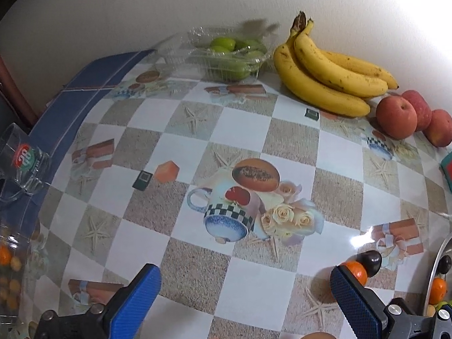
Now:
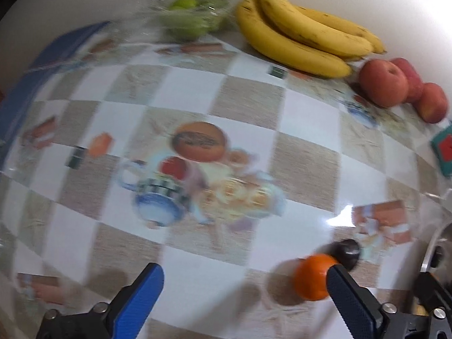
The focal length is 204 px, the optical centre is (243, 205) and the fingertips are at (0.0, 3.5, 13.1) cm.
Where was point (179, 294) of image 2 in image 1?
[241, 295]
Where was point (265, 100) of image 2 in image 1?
[304, 140]
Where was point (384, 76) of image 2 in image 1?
[397, 113]
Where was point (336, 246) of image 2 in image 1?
[362, 256]
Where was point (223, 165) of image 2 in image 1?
[276, 194]
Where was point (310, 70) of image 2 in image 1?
[337, 111]
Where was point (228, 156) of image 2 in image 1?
[280, 187]
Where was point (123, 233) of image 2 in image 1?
[193, 246]
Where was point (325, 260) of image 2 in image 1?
[355, 265]
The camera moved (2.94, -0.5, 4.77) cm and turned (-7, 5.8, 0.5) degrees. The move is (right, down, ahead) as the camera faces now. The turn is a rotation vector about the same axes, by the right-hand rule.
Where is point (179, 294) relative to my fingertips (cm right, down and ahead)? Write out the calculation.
In image 1: (241, 295)
Lens distortion: too large to triangulate
Depth: about 13.8 cm
Right of the camera: about -4.8 cm
Down from the camera: about 6.7 cm
From the fingertips = (right, down, depth) - fingertips = (-4.8, 6.7, 13.8) - (0.0, 3.5, 13.1) = (-4.8, 3.2, 0.7) cm
Is that point where the fingertips would close? no
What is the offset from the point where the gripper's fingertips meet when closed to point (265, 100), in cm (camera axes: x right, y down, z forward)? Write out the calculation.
In image 1: (304, 140)
Lens distortion: too large to triangulate
Depth: about 18.4 cm
Right of the camera: about 2.2 cm
Down from the camera: about -10.5 cm
From the fingertips = (right, down, depth) - fingertips = (2.2, -10.5, 18.4) - (0.0, 3.5, 13.1) = (2.2, -14.0, 5.3) cm
Is that point where the fingertips would close? no
